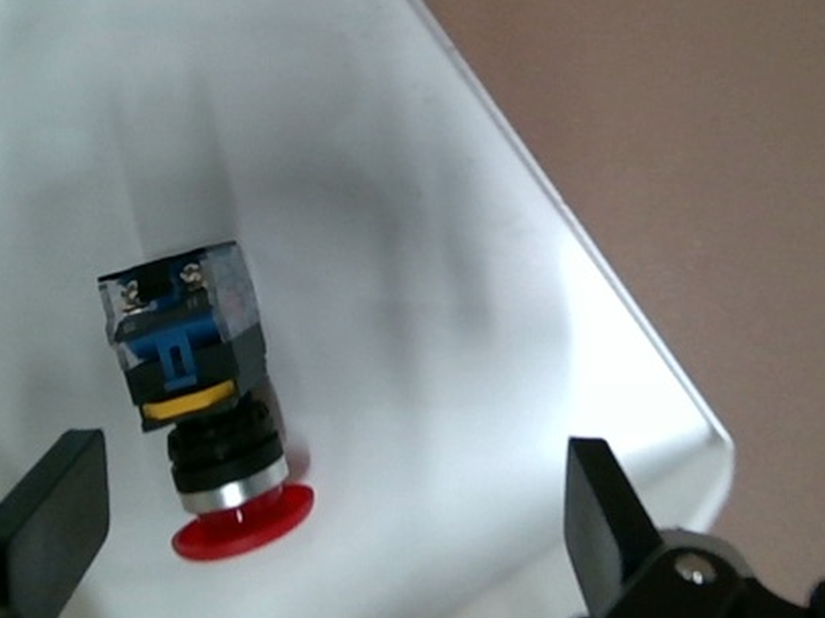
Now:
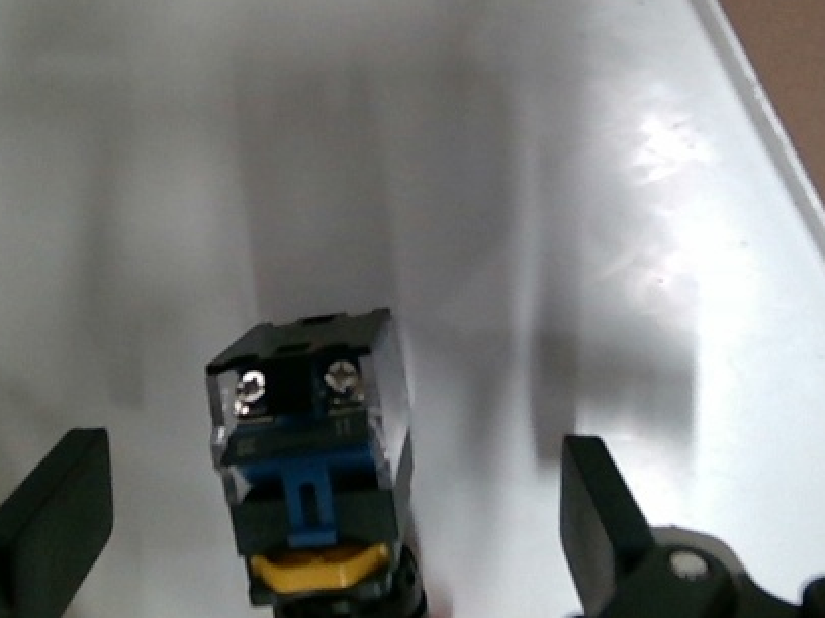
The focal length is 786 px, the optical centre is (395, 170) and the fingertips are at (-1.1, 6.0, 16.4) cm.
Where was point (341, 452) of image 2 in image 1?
[194, 321]
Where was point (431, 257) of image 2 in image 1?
[261, 204]
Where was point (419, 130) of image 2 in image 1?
[243, 116]
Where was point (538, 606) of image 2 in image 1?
[385, 455]
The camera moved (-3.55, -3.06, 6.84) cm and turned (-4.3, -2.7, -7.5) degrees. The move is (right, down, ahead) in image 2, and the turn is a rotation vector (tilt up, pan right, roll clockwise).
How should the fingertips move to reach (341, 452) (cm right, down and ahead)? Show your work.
Match in image 1: (194, 321)
Lens distortion: small
With the camera's turn undone = (194, 321) rotated by (4.3, 2.7, 7.5) degrees = (221, 235)
Disparity in y = 235 − 452 = -217 px
Pixels from centre = 235 − 170 = 65 px
Depth = (focal length × move down − pixels from centre × move ahead) / disparity = (786 × (-3.06) − 65 × 6.84) / (-217) = (-2405.16 − 444.6) / (-217) = -2849.76 / (-217) = 13.1 cm
Right of the camera = (x − centre x) × depth / focal length = (341 − 395) × 13.1 / 786 = -0.9 cm
Down from the camera = (y − centre y) × depth / focal length = (452 − 170) × 13.1 / 786 = 4.7 cm
Offset = (right, down, depth) − fingertips = (-0.9, 4.7, 13.1) − (-1.1, 6.0, 16.4) = (0.2, -1.3, -3.3) cm
Would the fingertips close on that exact spot? maybe
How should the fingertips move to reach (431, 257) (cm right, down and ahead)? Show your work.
Match in image 1: (261, 204)
Lens distortion: small
With the camera's turn undone = (261, 204) rotated by (4.3, 2.7, 7.5) degrees = (299, 130)
Disparity in x = 299 − 431 = -132 px
Pixels from centre = 299 − 395 = -96 px
Depth = (focal length × move right − pixels from centre × move ahead) / disparity = (786 × (-3.55) − (-96) × 6.84) / (-132) = (-2790.3 − (-656.64)) / (-132) = -2133.66 / (-132) = 16.2 cm
Right of the camera = (x − centre x) × depth / focal length = (431 − 395) × 16.2 / 786 = 0.7 cm
Down from the camera = (y − centre y) × depth / focal length = (257 − 170) × 16.2 / 786 = 1.8 cm
Offset = (right, down, depth) − fingertips = (0.7, 1.8, 16.2) − (-1.1, 6.0, 16.4) = (1.8, -4.2, -0.2) cm
Would the fingertips close on that exact spot? no
